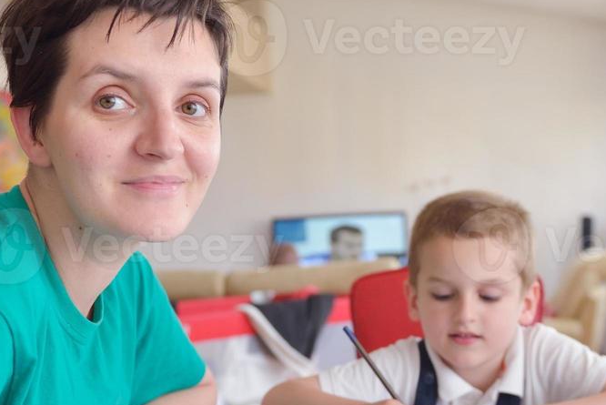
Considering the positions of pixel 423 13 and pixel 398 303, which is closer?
pixel 398 303

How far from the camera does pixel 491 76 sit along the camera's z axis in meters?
7.69

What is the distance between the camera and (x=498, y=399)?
4.49 feet

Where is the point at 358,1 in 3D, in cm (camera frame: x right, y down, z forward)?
(55, -195, 807)

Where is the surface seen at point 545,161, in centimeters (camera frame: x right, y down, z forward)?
(227, -37, 753)

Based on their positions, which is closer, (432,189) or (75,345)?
(75,345)

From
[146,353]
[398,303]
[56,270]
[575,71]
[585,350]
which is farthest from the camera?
[575,71]

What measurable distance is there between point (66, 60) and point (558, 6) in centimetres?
707

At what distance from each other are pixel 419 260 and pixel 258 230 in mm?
6552

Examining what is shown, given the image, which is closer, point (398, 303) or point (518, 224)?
point (518, 224)

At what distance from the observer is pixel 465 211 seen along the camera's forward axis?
148 cm

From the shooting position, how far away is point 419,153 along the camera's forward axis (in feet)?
25.6

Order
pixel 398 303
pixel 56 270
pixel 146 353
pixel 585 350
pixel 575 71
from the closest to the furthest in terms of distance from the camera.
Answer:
1. pixel 56 270
2. pixel 146 353
3. pixel 585 350
4. pixel 398 303
5. pixel 575 71

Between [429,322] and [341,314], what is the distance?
172 cm

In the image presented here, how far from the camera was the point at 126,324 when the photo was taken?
3.52 ft

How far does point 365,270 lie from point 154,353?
2.46 m

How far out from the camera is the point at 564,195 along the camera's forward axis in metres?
7.48

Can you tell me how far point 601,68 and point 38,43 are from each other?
289 inches

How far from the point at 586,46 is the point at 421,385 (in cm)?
670

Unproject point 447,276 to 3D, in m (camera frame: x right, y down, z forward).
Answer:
(0.26, 0.13, 1.44)

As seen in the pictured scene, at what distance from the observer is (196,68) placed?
0.85 m

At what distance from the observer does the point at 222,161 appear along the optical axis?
833cm

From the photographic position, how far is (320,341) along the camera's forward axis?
3070 millimetres
